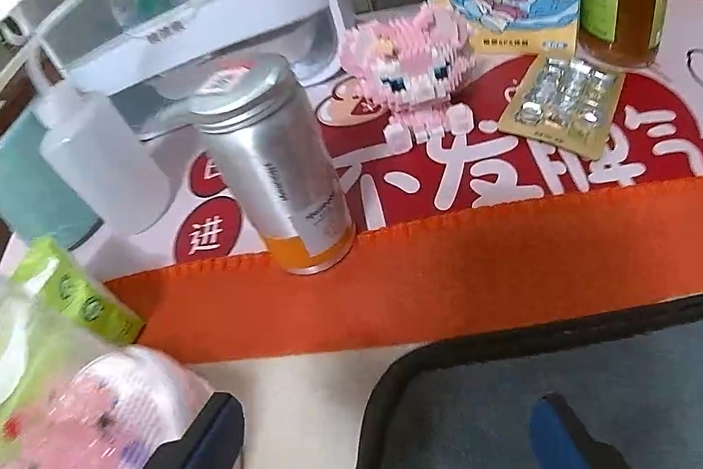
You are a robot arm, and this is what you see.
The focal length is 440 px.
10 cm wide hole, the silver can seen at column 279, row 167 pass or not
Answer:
Yes
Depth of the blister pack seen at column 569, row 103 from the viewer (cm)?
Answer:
Approximately 27 cm
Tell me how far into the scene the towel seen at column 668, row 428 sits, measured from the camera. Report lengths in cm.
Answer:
Approximately 16 cm
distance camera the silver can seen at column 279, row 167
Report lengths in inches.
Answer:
Approximately 7 in
